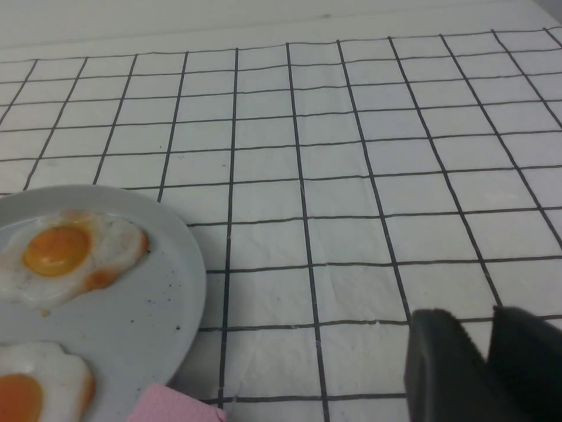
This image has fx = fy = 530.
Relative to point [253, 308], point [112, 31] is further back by 0.25 meters.
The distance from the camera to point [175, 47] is 0.51 meters.
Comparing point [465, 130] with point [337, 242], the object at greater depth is point [465, 130].
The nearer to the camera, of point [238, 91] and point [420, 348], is point [420, 348].
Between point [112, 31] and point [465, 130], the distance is 0.35 meters.
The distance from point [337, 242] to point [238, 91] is 0.19 meters.
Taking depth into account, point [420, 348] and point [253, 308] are 0.19 meters apart.
